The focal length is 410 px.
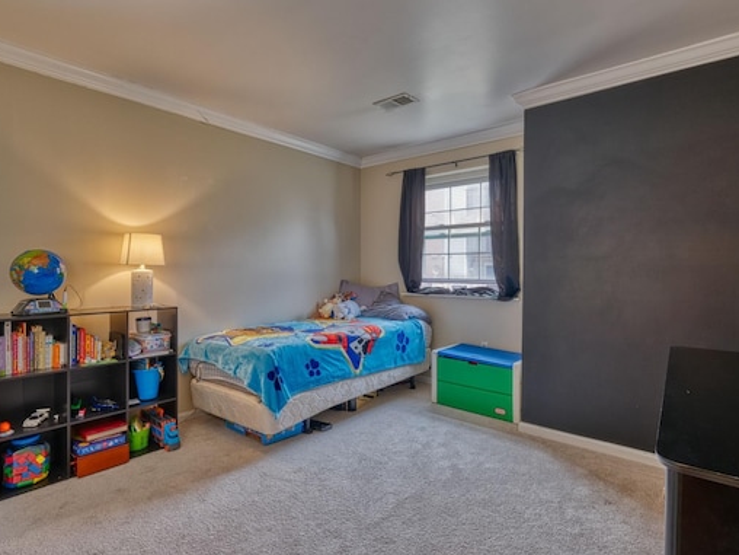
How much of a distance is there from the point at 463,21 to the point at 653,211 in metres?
1.62

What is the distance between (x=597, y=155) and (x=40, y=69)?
357cm

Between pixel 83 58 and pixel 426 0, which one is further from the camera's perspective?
pixel 83 58

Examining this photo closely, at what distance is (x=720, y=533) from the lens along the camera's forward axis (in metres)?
0.85

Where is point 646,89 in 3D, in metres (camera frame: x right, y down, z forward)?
(1.71, -1.16, 2.63)

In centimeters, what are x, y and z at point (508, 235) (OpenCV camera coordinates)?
(126, -38, 382)

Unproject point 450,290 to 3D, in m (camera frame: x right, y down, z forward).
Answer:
(0.81, 0.13, 4.24)

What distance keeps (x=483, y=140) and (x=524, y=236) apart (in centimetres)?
135

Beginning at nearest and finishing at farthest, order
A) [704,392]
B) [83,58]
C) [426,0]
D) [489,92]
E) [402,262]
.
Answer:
[704,392]
[426,0]
[83,58]
[489,92]
[402,262]

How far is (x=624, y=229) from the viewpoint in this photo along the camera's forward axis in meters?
2.71

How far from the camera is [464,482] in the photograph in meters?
2.36

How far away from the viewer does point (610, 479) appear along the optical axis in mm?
2422

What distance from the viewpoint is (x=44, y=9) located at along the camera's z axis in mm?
1976

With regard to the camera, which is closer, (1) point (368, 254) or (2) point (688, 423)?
(2) point (688, 423)

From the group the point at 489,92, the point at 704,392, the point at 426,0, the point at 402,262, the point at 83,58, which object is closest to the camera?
the point at 704,392

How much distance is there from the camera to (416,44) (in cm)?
240

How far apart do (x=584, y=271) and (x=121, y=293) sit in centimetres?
324

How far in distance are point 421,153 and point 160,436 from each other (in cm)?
355

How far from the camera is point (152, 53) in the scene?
2.43 metres

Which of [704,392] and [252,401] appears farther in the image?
[252,401]

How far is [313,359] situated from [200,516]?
3.98 feet

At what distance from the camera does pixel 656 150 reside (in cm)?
260

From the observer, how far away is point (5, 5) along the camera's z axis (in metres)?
1.94
